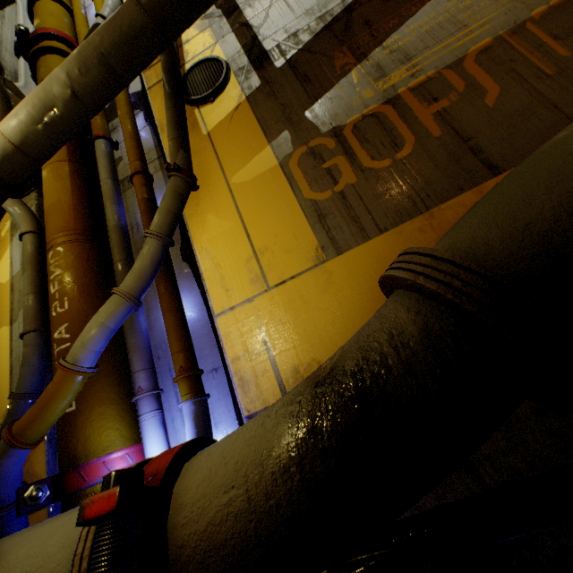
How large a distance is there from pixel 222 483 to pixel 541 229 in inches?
71.2

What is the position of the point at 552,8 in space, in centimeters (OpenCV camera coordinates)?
(264, -276, 284)

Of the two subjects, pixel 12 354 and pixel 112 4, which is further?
pixel 112 4

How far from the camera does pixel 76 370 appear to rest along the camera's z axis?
8.58 feet

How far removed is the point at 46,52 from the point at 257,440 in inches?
313

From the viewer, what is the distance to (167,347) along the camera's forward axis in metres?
3.65

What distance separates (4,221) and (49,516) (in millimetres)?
4478

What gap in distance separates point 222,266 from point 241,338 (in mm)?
852

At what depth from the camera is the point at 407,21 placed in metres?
3.34

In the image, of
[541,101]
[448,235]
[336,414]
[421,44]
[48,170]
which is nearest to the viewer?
[336,414]

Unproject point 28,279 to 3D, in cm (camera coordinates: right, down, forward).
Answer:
(-338, -9, 375)

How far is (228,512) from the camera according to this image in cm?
127

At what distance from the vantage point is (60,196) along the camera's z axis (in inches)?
160

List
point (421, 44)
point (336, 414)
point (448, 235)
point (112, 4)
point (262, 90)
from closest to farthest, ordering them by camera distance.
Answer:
point (336, 414)
point (448, 235)
point (421, 44)
point (262, 90)
point (112, 4)

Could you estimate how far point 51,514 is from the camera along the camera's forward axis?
119 inches

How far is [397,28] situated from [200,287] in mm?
3894

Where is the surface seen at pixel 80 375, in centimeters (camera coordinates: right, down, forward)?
(-190, 82, 263)

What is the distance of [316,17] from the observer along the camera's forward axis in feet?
12.6

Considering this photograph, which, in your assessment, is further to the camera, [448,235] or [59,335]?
[59,335]

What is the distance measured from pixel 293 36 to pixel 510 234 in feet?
13.8

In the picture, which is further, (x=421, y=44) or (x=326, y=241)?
(x=421, y=44)

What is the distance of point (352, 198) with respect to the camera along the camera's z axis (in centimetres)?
293

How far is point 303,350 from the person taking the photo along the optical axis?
2.66 metres
